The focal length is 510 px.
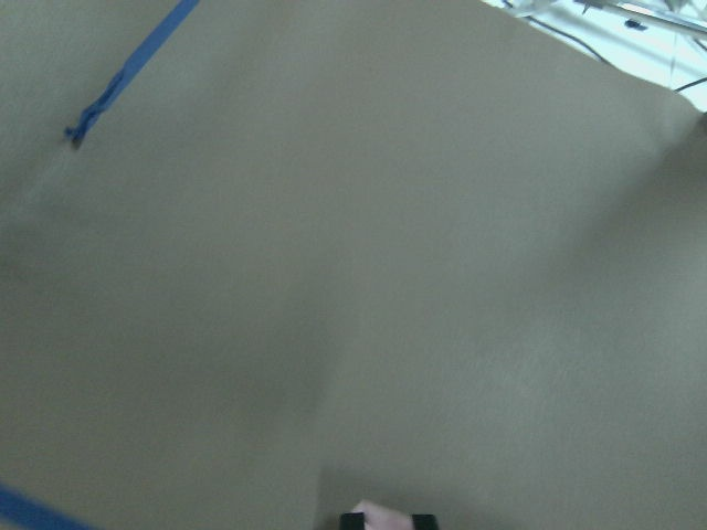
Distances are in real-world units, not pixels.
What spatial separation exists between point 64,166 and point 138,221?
48mm

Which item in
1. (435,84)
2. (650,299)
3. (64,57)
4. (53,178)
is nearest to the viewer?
(53,178)

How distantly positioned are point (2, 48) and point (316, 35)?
17.9 cm

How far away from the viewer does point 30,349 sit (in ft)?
0.737

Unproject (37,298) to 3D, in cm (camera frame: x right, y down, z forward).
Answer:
(-14.4, 1.4, 23.3)

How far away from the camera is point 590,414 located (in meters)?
0.274

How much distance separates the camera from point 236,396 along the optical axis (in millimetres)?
236

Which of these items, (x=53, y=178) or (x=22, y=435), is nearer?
(x=22, y=435)

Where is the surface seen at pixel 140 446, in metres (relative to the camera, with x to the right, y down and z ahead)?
(-0.091, 0.076, 0.219)

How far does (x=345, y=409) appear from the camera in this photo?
24.4 cm

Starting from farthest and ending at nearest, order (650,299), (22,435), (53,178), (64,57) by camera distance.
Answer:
1. (650,299)
2. (64,57)
3. (53,178)
4. (22,435)

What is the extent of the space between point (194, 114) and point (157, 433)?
0.566ft

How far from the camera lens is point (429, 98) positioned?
0.336 metres

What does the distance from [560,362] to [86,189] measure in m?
0.265

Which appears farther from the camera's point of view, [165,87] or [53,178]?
[165,87]

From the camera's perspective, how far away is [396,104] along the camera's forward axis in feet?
1.075

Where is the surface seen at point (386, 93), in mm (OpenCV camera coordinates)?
(20, -112, 329)

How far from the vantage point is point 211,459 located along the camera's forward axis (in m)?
0.223

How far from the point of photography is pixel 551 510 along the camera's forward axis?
0.816ft

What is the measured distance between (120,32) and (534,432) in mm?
321

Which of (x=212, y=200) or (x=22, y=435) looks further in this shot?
(x=212, y=200)

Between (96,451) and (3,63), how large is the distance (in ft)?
0.698

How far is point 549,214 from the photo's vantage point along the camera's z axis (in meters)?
0.322
